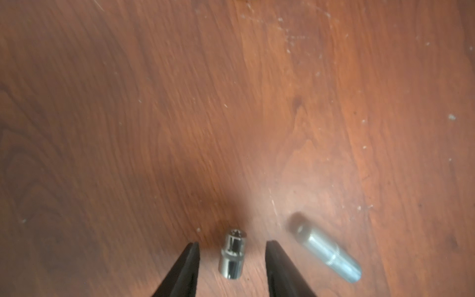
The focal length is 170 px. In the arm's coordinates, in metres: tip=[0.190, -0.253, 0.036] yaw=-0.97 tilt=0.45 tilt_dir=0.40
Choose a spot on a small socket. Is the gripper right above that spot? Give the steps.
Small socket: at (231, 260)
Spot straight below the gripper: (230, 223)
Error right in the picture ~ 0.000 m
Error up in the picture ~ -0.018 m
Picture right, in the arm's axes = (cos(yaw), sin(yaw)) = (cos(-0.97), sin(-0.97)) = (0.565, -0.825)
Picture up, in the arm's axes = (-sin(yaw), cos(yaw)) = (0.825, 0.565)
Move = error right * picture right + error up * picture up = 0.000 * (0.565, -0.825) + (-0.018) * (0.825, 0.565) = (-0.015, -0.010) m
New position = tip + move = (0.190, -0.253) + (-0.015, -0.010) = (0.175, -0.263) m
Length of the move = sqrt((-0.015)**2 + (-0.010)**2) = 0.018 m
Lined up (within 0.02 m)? 0.018 < 0.02, so yes
